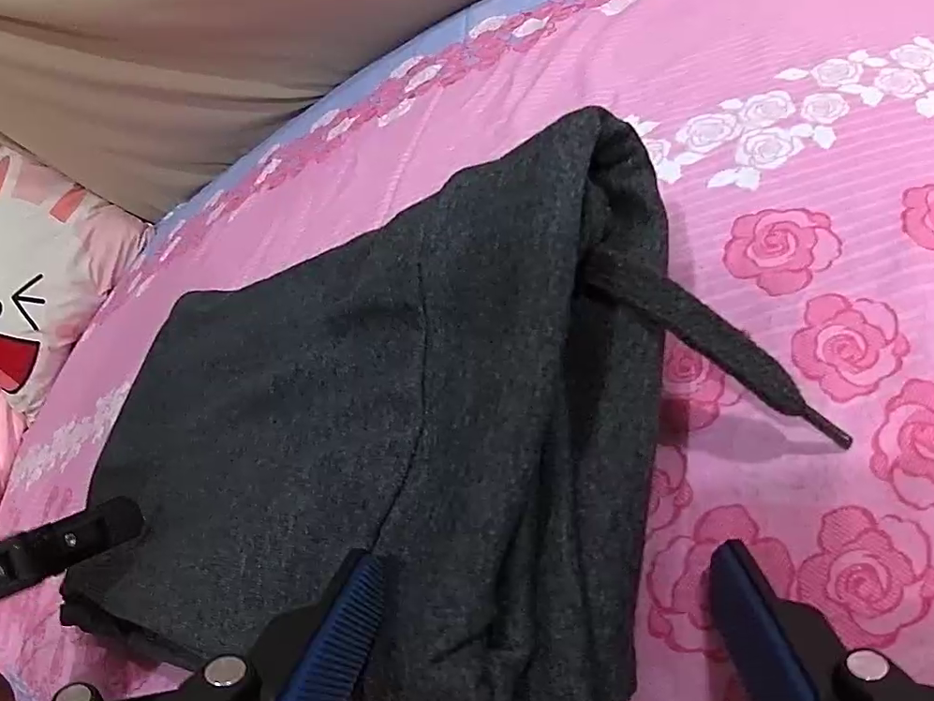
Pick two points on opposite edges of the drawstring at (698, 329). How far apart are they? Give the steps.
Actual span ≈ 6.4 cm
Opposite edges: (586, 256), (804, 398)
Apparent span = √((804 - 586)² + (398 - 256)²) = 260 px
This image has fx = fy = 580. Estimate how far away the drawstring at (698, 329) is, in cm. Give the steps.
Depth = focal length × actual span / apparent span = 580 × 6.4 / 260 = 14.3 cm
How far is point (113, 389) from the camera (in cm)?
40.9
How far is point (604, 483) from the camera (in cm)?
12.5
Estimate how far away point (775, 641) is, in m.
0.080
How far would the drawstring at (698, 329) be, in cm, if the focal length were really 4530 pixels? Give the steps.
Depth = focal length × actual span / apparent span = 4530 × 6.4 / 260 = 111.5 cm
